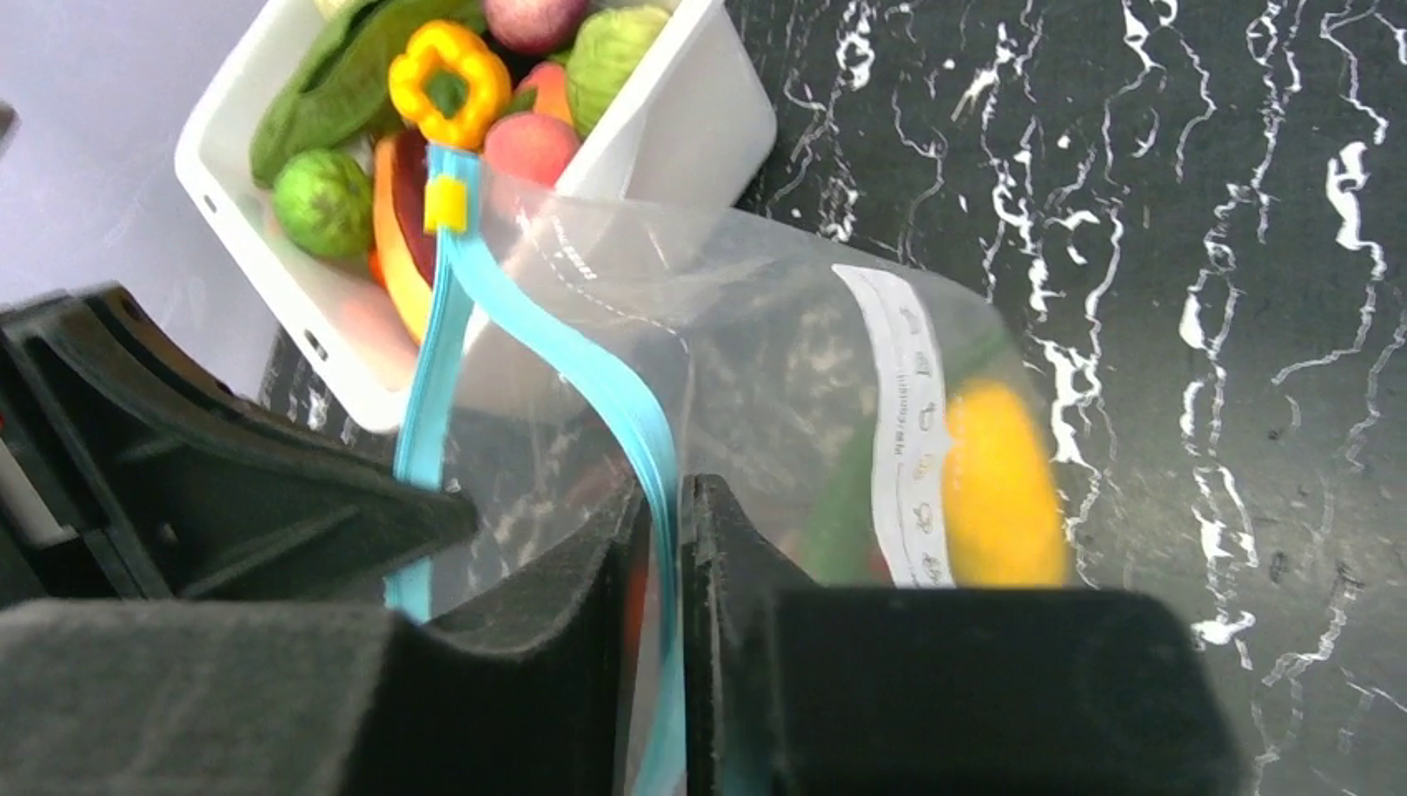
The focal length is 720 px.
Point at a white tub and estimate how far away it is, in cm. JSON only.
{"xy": [676, 148], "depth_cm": 39.3}
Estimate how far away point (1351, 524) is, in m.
0.29
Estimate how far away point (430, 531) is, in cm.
21.9
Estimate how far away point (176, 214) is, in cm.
65.2
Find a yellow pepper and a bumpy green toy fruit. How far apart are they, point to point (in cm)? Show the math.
Yellow pepper: pixel (447, 48), depth ≈ 45.1 cm
Bumpy green toy fruit: pixel (324, 183), depth ≈ 48.5 cm
Difference in the image plane ≈ 12.1 cm
Depth difference = 48.5 − 45.1 = 3.4 cm
Straight-line distance = √(difference in the image plane² + depth difference²) = √(12.1² + 3.4²) = 12.6 cm
